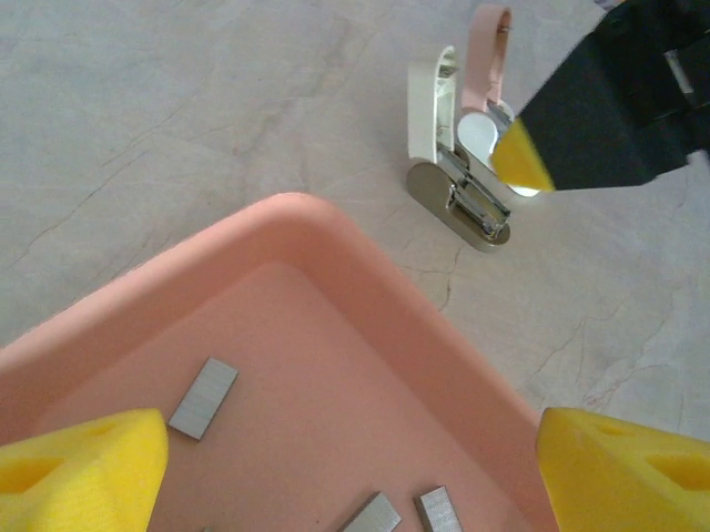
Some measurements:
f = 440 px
### how far do the fingers have to go forward to get to the orange tray at (361,396)
Tell me briefly.
The orange tray at (361,396): 0.070 m.

### If I wanted my jaws lined up with the orange tray at (361,396), how far would I slide sideways? Tell me briefly.
Around 0.004 m right.

